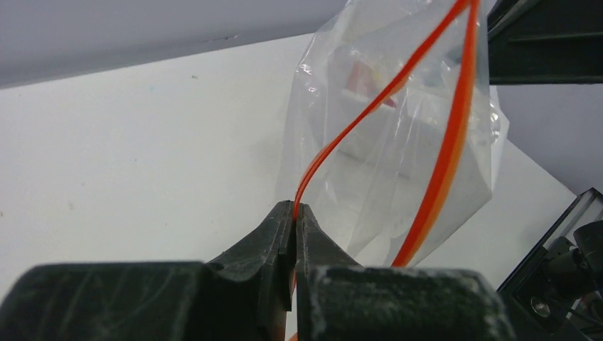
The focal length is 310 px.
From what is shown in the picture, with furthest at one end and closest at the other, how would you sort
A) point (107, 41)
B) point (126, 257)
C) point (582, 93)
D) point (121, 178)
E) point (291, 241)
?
1. point (582, 93)
2. point (107, 41)
3. point (121, 178)
4. point (126, 257)
5. point (291, 241)

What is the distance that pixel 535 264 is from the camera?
51.3cm

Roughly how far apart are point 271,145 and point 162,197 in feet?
0.66

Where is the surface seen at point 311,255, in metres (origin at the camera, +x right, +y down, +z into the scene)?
(0.001, 0.022, 0.084)

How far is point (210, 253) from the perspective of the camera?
1.355 feet

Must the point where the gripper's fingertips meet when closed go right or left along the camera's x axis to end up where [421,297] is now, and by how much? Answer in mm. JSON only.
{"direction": "right", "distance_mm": 17}

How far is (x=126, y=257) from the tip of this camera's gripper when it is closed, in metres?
0.34

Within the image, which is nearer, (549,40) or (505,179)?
(549,40)

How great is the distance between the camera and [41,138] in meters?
0.46

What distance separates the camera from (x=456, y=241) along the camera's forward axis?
0.51m

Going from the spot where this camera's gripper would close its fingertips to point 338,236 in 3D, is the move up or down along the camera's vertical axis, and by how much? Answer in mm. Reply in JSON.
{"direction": "down", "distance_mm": 74}

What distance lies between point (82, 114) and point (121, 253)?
264 millimetres

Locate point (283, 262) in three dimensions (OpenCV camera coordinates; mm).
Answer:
(-7, 27, 95)

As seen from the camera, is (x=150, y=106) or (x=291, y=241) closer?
(x=291, y=241)

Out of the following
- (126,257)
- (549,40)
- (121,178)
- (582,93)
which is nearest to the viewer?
(549,40)

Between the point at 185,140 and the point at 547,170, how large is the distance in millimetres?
785

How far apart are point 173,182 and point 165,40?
348 mm

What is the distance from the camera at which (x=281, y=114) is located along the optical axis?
1.978ft

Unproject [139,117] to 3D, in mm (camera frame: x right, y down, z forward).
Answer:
(-282, -96, 521)

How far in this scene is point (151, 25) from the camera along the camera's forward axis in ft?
1.96

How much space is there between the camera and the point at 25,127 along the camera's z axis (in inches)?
18.13

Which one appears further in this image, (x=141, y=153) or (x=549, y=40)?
(x=141, y=153)

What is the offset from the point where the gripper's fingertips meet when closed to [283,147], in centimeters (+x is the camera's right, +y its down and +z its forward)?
(-3.5, -6.4, 39.9)

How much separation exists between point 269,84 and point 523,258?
0.58 meters

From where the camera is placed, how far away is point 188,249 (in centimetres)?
41.0

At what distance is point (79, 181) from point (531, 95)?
2.900 feet

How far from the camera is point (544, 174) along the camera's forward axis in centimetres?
67.8
